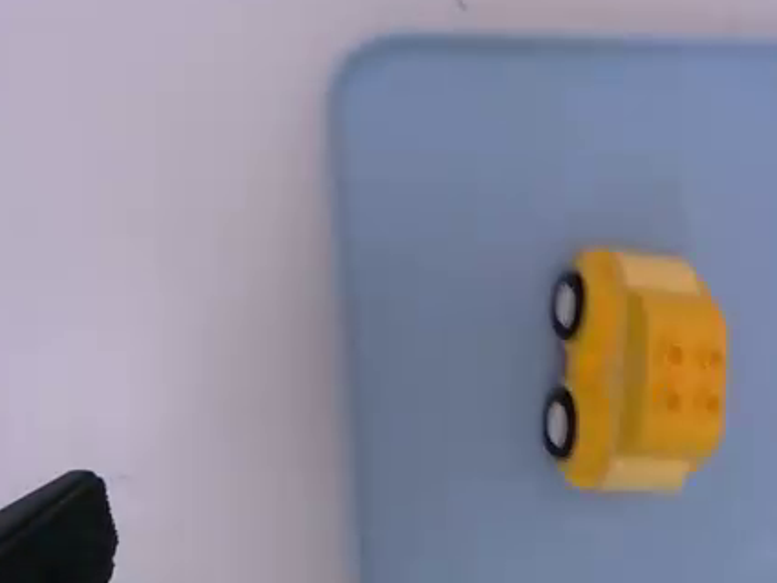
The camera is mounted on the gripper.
Should a helper move the yellow taxi left or right, as seen here, to put it in line with the gripper?
(A) right
(B) left
(B)
Left or right: which way does the blue tray at (457, 165) travel to reach the yellow taxi in this shot?
(A) right
(B) left
(A)
To be placed on the yellow taxi, does the blue tray at (457, 165) have to go down or up in the frame?
(A) up
(B) down
(B)
Would the gripper's fingertips be past the blue tray at (457, 165) after a 30 cm push forward?
(A) No
(B) Yes
(B)
